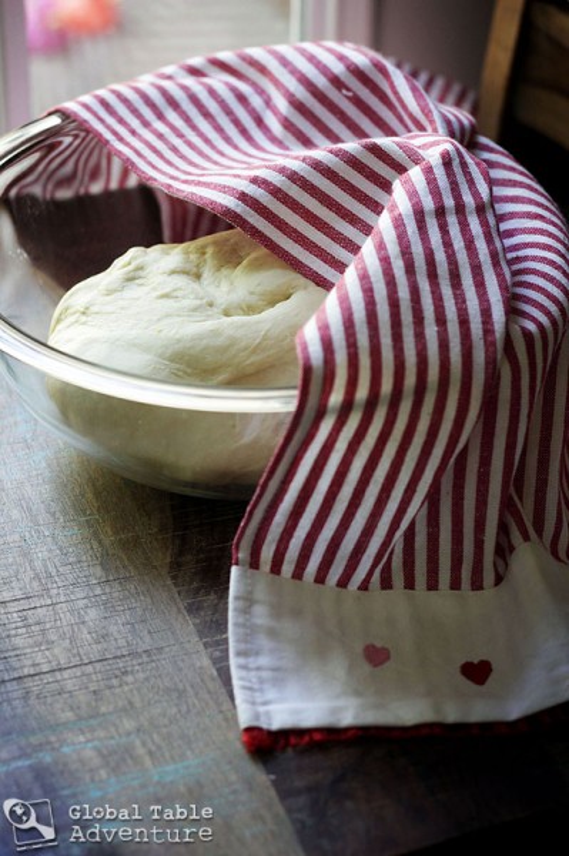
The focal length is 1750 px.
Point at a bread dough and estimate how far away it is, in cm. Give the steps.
Position in the image: (186, 344)
Opposite edges: (114, 458), (257, 244)
Size in the image = √((257 − 114)² + (458 − 244)²) = 257 px
Real size ≈ 15.0 cm
Distance = focal length × real size ÷ size in the image = 1750 × 15.0 ÷ 257 = 102.1 cm
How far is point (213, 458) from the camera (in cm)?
100.5
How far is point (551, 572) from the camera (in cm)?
99.2
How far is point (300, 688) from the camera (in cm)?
93.6
